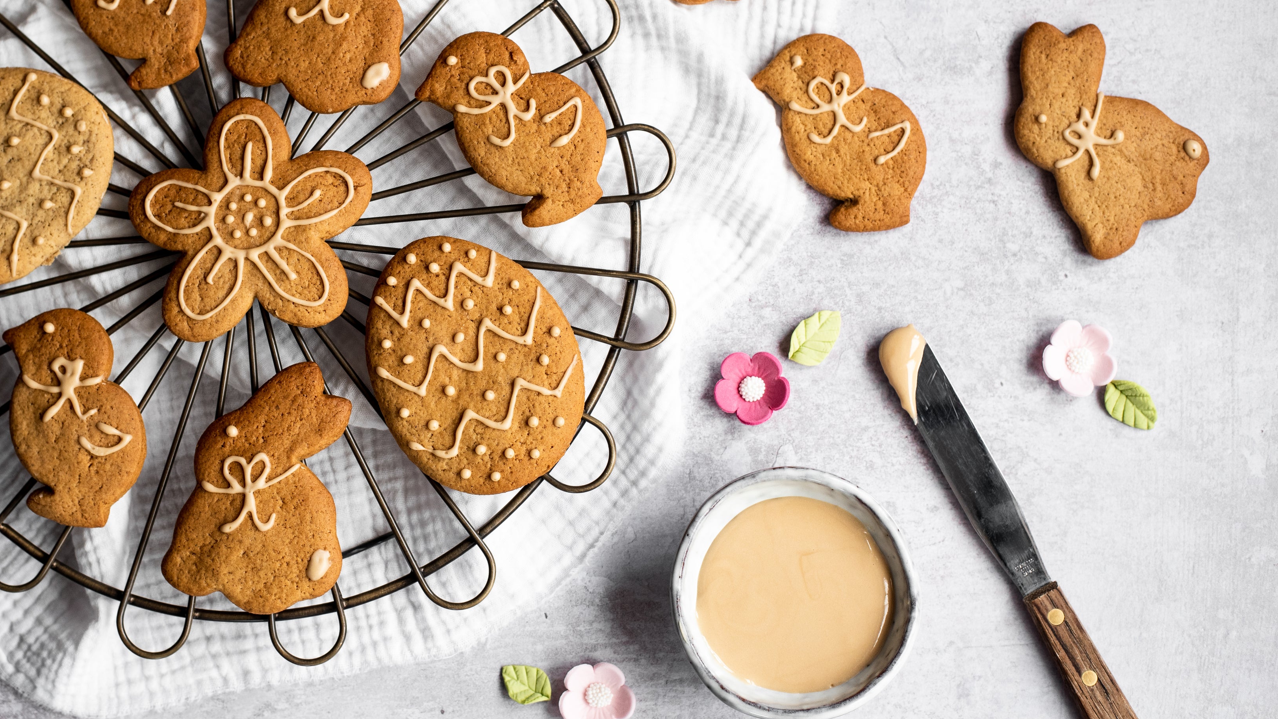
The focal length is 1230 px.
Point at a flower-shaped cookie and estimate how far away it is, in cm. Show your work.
Location: (253, 227)
Edges: (168, 324), (314, 154)
Apparent span = sqrt((314 - 168)^2 + (324 - 154)^2) = 224 px
Actual span ≈ 7.6 cm
Distance = focal length * actual span / apparent span = 1230 * 7.6 / 224 = 41.7 cm
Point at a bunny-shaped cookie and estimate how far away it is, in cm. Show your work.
Location: (264, 499)
Edges: (233, 602), (303, 363)
Apparent span = sqrt((303 - 233)^2 + (602 - 363)^2) = 249 px
Actual span ≈ 8.7 cm
Distance = focal length * actual span / apparent span = 1230 * 8.7 / 249 = 43.0 cm
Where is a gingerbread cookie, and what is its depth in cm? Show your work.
Location: (474, 366)
Edges: (416, 242), (525, 481)
Apparent span = sqrt((525 - 416)^2 + (481 - 242)^2) = 263 px
Actual span ≈ 9.3 cm
Distance = focal length * actual span / apparent span = 1230 * 9.3 / 263 = 43.5 cm
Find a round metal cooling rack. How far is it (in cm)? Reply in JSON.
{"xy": [248, 322], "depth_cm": 44.0}
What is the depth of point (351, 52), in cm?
43.0
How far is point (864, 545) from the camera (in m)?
0.46
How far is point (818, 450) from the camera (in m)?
0.50
